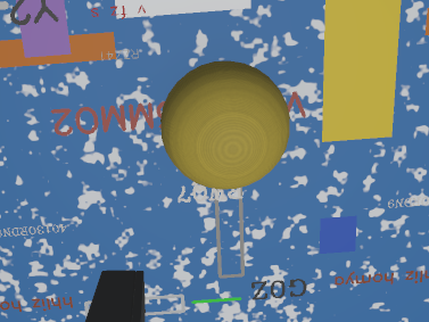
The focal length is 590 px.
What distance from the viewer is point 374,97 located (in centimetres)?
22.2

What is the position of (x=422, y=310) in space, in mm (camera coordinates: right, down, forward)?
(88, 64, 263)

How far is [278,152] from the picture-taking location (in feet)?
0.62

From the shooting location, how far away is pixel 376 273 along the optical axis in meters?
0.25

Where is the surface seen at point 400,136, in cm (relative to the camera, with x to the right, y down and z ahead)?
(7.0, -0.9, 22.9)

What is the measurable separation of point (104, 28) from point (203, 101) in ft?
0.17

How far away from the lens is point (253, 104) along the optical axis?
0.18 metres

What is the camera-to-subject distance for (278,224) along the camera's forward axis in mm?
240

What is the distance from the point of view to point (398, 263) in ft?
0.83

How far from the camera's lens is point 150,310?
9.87 inches

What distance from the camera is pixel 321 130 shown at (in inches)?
8.86

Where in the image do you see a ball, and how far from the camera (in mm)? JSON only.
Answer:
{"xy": [225, 124], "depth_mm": 176}
